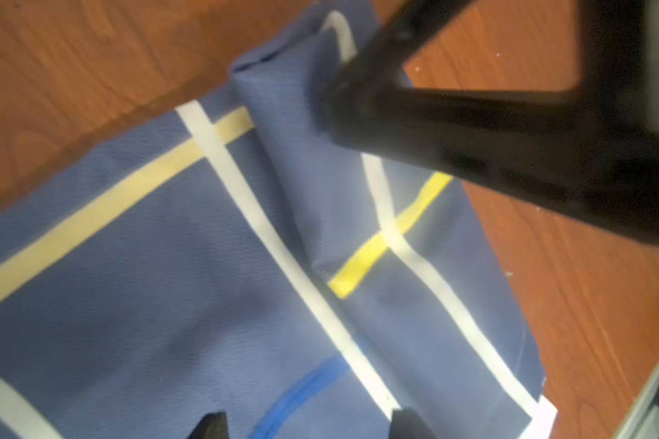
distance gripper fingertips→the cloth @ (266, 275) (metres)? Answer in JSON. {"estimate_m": 0.067}
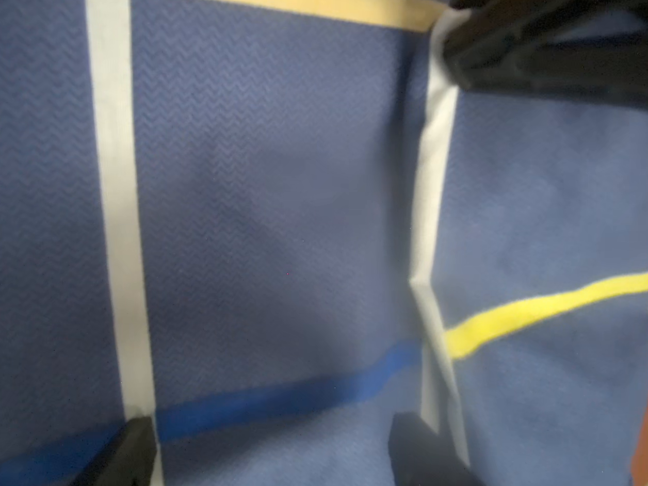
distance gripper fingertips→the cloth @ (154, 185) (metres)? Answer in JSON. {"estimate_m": 0.068}
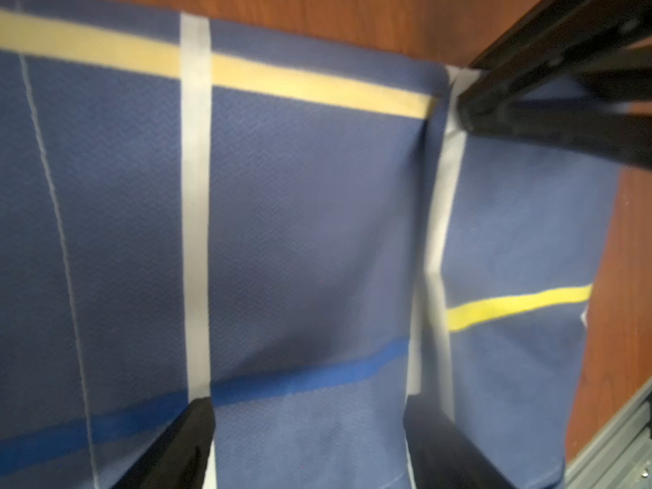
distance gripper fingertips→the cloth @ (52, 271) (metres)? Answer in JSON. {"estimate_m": 0.091}
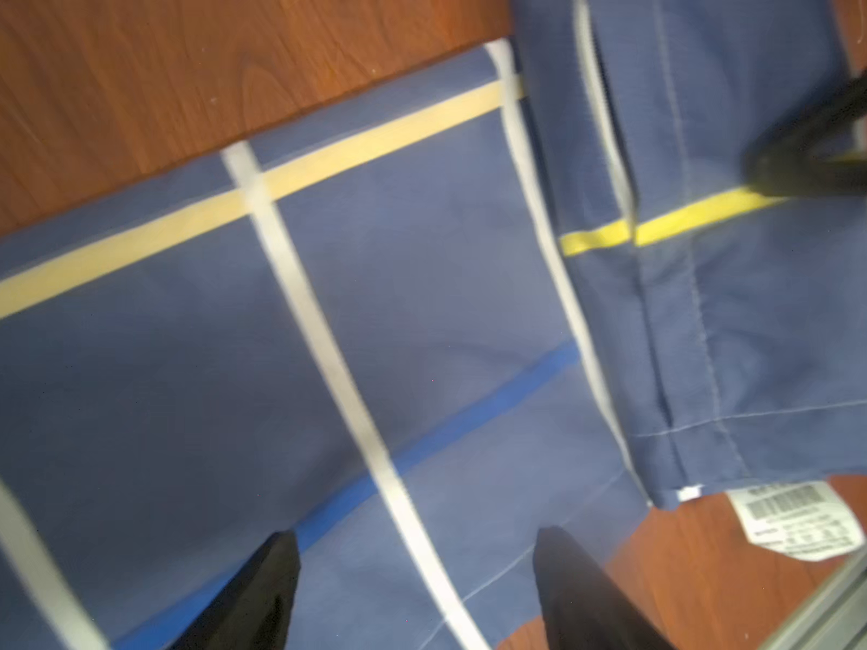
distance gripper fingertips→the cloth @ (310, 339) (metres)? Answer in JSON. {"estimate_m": 0.074}
